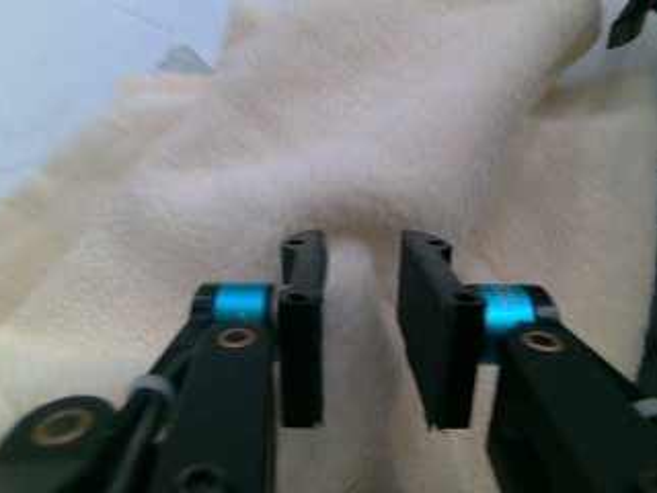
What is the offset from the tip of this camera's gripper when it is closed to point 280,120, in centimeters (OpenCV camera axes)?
(-2.6, -5.8, 6.5)

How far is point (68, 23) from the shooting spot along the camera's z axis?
290 mm

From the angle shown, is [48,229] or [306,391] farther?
[48,229]

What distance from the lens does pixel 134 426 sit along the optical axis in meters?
0.06

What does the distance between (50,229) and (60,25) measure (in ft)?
0.58

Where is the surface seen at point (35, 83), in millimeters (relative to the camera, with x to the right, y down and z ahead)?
(-171, -96, 255)

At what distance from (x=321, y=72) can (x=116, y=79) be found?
0.14 metres

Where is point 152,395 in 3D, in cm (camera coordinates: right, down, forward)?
(-2.6, 2.2, 6.4)

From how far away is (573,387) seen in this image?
0.204 ft

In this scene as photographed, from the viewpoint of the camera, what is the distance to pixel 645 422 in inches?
2.18

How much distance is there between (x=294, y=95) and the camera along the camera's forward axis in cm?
18.3

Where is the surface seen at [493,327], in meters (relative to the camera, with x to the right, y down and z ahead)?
(0.029, 0.014, 0.080)

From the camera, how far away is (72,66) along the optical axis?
26.5cm

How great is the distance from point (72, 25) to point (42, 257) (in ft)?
0.62

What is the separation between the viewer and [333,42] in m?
0.19

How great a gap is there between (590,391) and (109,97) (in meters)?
0.27

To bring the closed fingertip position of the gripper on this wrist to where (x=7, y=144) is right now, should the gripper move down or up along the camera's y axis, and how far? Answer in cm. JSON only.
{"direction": "up", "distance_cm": 6.1}

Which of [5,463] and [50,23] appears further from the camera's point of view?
[50,23]

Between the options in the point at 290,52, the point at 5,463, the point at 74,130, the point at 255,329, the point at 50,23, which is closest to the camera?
the point at 5,463

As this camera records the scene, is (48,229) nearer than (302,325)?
No

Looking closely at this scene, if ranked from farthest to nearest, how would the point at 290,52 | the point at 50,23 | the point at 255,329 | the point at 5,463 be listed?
the point at 50,23 > the point at 290,52 > the point at 255,329 > the point at 5,463

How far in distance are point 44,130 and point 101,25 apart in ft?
0.33

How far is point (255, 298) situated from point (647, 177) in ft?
0.60

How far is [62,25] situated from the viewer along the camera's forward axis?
0.945ft

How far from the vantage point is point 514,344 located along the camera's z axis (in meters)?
0.07

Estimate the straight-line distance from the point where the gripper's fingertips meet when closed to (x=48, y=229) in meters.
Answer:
0.15

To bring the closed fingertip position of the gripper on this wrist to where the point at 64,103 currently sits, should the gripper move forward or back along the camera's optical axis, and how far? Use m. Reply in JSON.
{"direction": "forward", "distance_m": 0.133}
